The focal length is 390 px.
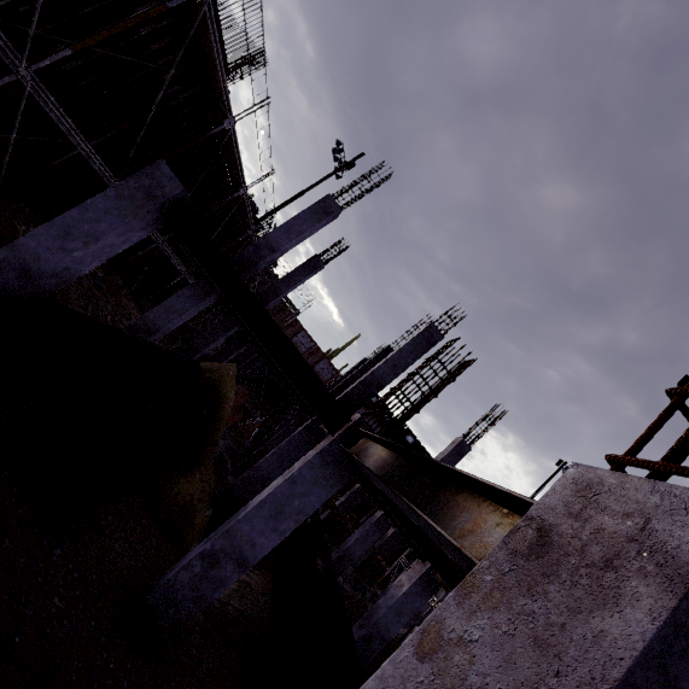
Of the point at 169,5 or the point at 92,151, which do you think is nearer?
the point at 169,5

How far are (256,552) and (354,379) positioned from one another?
35.5ft

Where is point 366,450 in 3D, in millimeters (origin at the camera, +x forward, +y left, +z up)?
(5040, -279, -1367)

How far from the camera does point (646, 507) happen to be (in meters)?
1.13

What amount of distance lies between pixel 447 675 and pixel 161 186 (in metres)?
6.57

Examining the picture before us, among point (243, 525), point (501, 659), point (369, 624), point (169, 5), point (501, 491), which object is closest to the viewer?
point (501, 659)

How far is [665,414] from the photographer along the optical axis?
150cm

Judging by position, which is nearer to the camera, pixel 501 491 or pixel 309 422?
pixel 501 491

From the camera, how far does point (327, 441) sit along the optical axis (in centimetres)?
592

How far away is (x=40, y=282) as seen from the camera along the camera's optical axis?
5.60 metres

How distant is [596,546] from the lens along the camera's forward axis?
3.72ft

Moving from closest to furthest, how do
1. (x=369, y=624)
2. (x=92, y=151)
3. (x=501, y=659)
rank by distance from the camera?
(x=501, y=659) → (x=92, y=151) → (x=369, y=624)

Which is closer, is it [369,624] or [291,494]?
[291,494]

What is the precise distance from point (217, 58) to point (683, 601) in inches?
482

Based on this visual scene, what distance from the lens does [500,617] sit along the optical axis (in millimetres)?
1160

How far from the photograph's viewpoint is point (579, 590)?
1056 millimetres

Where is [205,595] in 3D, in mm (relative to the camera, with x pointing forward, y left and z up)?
(5212, 1819, -3283)

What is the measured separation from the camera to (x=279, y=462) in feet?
34.0

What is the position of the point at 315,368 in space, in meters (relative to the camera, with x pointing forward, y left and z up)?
(42.96, 3.22, -2.65)

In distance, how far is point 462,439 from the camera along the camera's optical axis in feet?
53.5

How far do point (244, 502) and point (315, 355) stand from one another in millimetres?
33185

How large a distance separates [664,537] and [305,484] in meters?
5.00

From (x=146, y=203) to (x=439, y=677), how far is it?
6.46 metres
